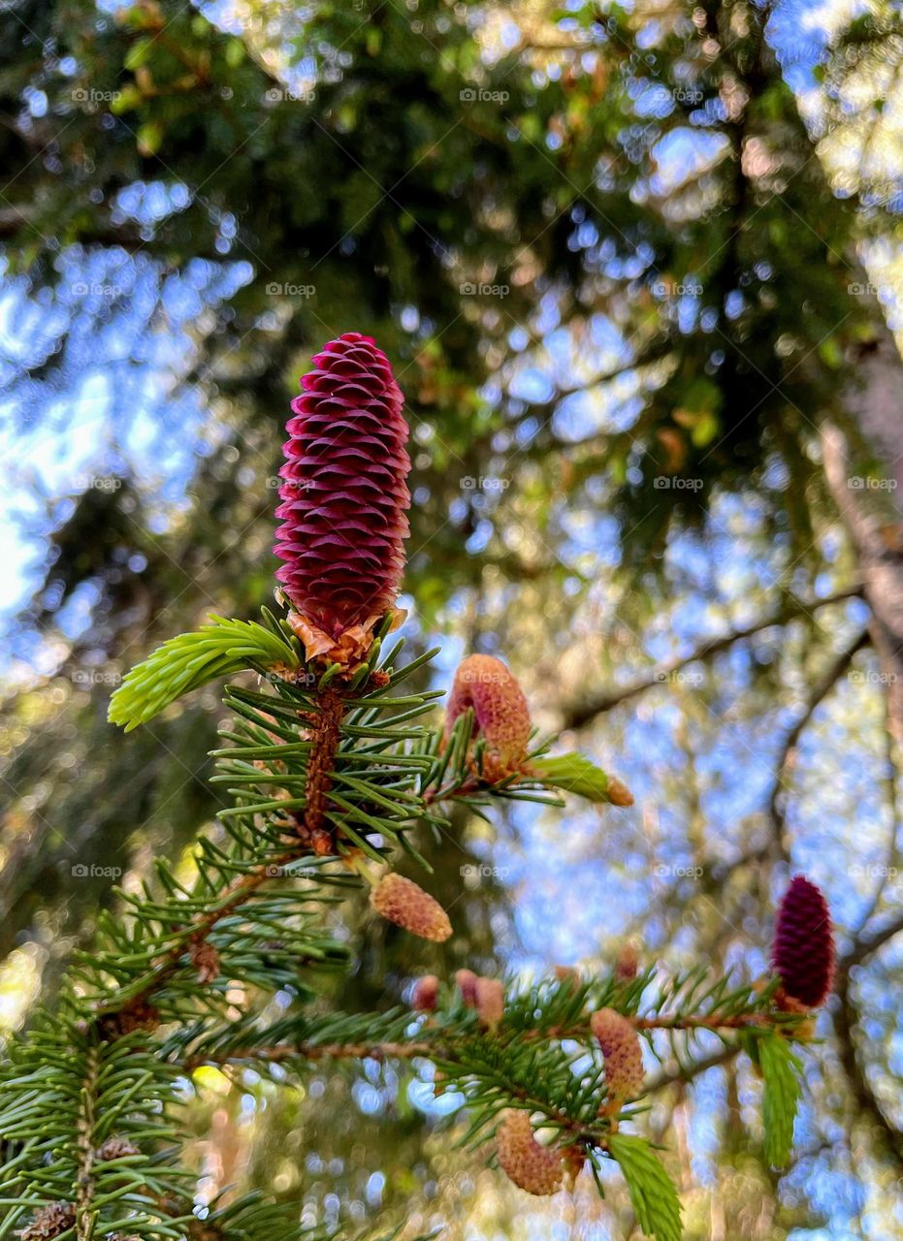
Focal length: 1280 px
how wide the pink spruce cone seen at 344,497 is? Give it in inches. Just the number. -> 0.8
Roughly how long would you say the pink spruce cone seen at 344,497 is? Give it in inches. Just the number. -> 2.0
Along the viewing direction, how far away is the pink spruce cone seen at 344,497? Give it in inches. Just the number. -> 7.5
